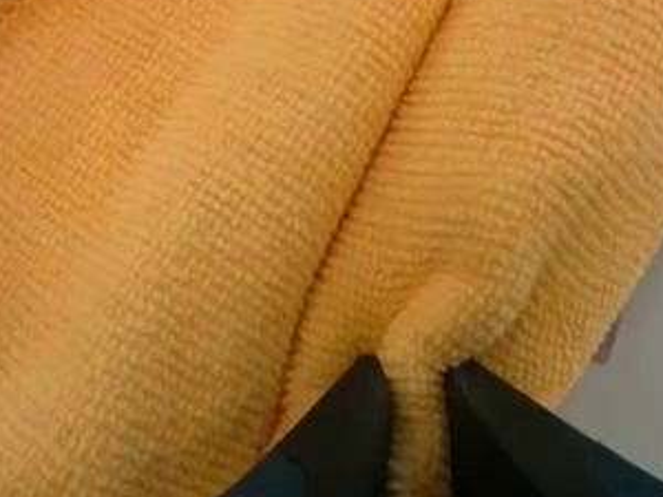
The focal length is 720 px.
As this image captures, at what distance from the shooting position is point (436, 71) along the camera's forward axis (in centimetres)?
11.5

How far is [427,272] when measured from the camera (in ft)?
0.332

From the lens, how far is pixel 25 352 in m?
0.106

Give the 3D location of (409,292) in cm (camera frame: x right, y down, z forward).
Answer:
(1.1, 0.6, 10.2)

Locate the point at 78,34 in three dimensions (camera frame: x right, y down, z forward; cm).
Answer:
(-4.4, -3.7, 12.6)

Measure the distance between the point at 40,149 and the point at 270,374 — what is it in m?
0.053

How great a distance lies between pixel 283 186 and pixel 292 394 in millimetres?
32

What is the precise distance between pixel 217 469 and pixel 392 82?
66mm

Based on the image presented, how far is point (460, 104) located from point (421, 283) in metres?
0.029

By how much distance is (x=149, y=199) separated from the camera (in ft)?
0.358

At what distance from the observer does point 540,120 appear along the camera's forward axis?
0.330ft

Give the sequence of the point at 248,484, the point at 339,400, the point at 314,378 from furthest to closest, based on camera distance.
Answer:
the point at 314,378
the point at 339,400
the point at 248,484

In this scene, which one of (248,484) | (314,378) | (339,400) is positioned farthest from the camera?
(314,378)

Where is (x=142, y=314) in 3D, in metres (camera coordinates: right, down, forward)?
(-0.027, 0.009, 0.101)

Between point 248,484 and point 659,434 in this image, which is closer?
point 248,484

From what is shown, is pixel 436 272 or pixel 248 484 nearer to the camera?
pixel 248 484

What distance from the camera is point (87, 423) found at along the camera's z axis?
0.326 feet

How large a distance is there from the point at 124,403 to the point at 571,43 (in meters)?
0.083

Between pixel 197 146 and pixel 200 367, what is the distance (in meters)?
0.033

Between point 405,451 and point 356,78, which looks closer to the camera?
point 405,451

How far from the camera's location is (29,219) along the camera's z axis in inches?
4.51

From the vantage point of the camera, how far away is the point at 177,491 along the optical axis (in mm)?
105

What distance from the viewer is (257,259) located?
0.346 ft
